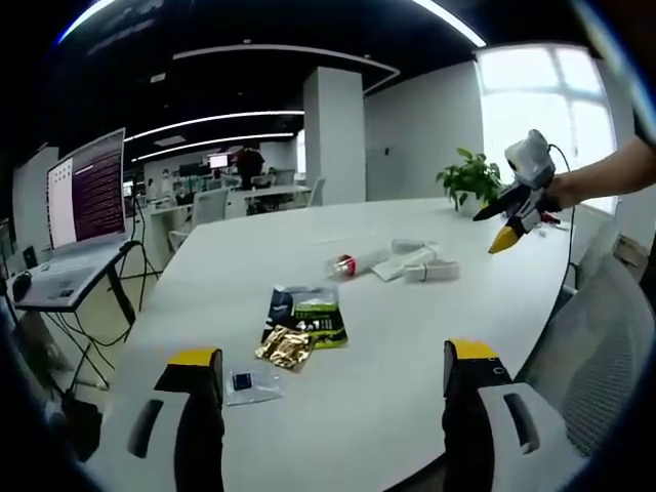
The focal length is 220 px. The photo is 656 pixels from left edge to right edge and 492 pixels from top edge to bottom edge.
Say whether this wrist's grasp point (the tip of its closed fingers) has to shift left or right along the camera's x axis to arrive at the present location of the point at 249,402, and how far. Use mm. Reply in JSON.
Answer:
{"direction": "left", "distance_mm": 88}

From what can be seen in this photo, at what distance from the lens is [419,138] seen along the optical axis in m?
2.842

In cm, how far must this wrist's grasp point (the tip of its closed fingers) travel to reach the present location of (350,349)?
16.1

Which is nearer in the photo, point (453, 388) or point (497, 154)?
point (453, 388)

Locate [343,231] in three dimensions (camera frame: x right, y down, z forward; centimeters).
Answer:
(3.8, -5.2, 76.2)

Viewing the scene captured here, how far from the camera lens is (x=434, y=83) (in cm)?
226.7

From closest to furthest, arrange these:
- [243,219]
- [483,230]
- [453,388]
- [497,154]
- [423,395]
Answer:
[453,388], [423,395], [483,230], [243,219], [497,154]

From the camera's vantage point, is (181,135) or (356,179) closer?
(356,179)

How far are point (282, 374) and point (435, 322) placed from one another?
0.231 m

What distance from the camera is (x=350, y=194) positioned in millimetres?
3289

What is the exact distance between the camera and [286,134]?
219.47 inches

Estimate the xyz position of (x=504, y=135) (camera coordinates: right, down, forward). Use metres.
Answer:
(1.978, -1.266, 1.661)

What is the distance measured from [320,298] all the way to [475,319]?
26.8cm

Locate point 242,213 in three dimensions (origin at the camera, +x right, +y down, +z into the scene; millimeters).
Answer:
(-1031, -366, 2310)

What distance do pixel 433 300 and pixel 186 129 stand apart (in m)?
6.402

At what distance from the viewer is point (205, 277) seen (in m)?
0.456

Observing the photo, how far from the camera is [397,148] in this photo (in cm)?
330.4

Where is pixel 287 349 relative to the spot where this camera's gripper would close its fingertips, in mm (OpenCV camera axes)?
(-57, 85, 134)

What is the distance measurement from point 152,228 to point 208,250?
6.796 feet

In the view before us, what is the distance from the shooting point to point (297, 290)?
0.394 metres

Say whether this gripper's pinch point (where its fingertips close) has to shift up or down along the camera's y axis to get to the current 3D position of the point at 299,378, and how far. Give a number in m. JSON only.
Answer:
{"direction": "down", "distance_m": 0.103}

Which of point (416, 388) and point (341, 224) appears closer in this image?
point (416, 388)

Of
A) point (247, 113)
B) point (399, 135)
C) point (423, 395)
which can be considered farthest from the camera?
point (247, 113)

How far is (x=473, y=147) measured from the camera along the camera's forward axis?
210.3 cm

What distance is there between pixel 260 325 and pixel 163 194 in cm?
561.4

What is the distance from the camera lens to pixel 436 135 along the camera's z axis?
8.400ft

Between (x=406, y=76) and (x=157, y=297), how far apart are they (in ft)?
13.383
